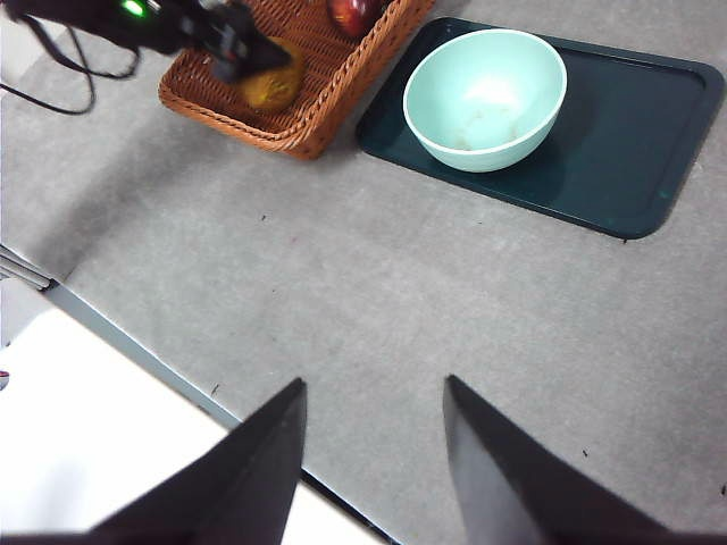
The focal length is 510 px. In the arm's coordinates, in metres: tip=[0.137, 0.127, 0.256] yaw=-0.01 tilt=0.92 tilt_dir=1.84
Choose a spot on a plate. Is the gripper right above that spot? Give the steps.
Plate: at (636, 149)
Going straight down, the gripper lands at: (498, 493)
Error right in the image ~ 0.130 m
Error up in the image ~ 0.236 m
Image right, in the arm's axes = (cos(yaw), sin(yaw)) = (cos(-0.01), sin(-0.01)) = (1.000, -0.010)
Image up, in the arm's axes = (-sin(yaw), cos(yaw)) = (0.010, 1.000)
Move = error right * image right + error up * image up = 0.130 * (1.000, -0.010) + 0.236 * (0.010, 1.000) = (0.132, 0.235) m
Target = tip + move = (0.137, 0.127) + (0.132, 0.235) = (0.269, 0.362) m
Distance to move = sqrt(0.132**2 + 0.235**2) = 0.270 m
Lined up (within 0.02 m)? 0.270 >= 0.02, so no
